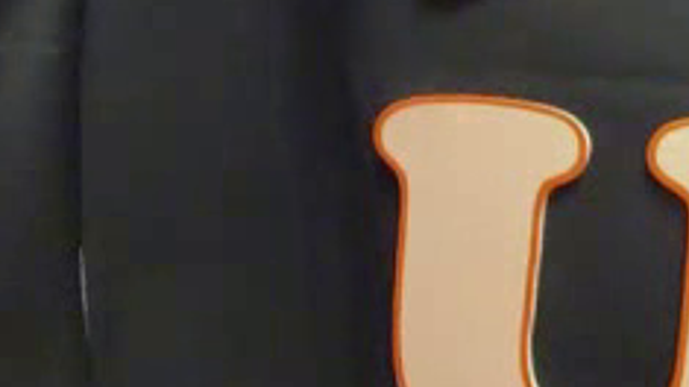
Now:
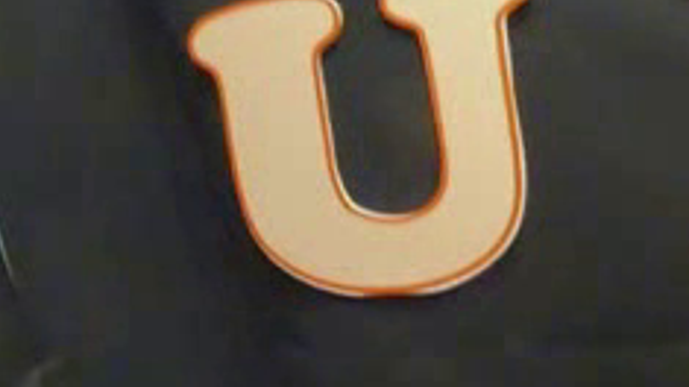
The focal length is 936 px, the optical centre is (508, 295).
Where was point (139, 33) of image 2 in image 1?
[314, 86]
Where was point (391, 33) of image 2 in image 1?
[654, 195]
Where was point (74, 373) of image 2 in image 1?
out of view
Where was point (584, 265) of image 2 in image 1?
out of view
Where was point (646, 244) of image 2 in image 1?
out of view
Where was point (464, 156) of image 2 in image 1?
out of view
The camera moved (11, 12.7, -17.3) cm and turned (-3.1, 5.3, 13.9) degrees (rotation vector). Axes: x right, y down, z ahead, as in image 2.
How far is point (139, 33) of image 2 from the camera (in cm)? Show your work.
Same point in image 1: (314, 86)
Lens distortion: too large to triangulate
Estimated depth ≈ 84.9 cm
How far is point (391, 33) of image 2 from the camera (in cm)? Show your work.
Same point in image 1: (654, 195)
Lens distortion: too large to triangulate
Estimated depth ≈ 76.8 cm
